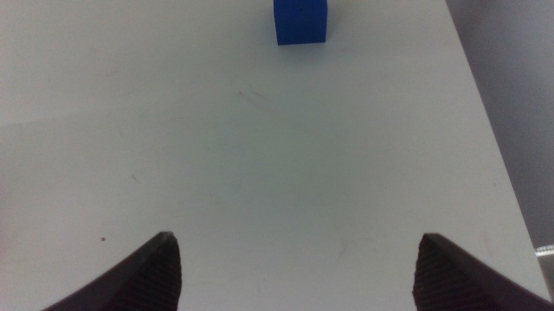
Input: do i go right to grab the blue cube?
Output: Yes
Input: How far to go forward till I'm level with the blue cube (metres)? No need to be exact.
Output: 0.30 m
